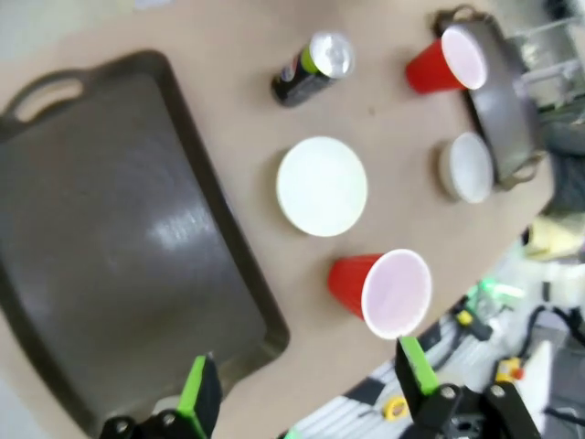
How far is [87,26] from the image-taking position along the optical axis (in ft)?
0.925

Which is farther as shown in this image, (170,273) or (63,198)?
(170,273)

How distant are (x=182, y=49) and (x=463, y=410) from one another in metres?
0.415

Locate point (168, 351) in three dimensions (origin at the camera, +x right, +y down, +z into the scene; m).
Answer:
(-0.136, 0.146, 0.352)

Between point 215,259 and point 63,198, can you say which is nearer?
point 63,198

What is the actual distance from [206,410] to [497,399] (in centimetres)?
9.7

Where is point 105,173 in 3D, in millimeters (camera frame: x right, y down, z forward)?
(-186, -55, 306)

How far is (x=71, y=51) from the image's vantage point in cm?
27.4

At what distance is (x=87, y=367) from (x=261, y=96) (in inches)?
15.16

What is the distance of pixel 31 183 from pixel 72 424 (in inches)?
11.12

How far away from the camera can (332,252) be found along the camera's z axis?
1.491 feet

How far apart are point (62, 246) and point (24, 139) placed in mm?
119

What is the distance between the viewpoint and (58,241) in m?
0.284

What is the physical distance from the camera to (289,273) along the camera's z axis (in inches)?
16.81

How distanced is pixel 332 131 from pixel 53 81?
1.181 ft

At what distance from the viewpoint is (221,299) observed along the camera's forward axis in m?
0.381

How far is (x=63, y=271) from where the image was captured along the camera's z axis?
0.288 meters

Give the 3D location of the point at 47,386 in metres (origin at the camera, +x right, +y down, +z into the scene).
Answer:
(-0.270, 0.181, 0.275)

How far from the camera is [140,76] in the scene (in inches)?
12.35

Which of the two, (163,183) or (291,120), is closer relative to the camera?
(163,183)

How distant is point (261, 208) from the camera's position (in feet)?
1.329
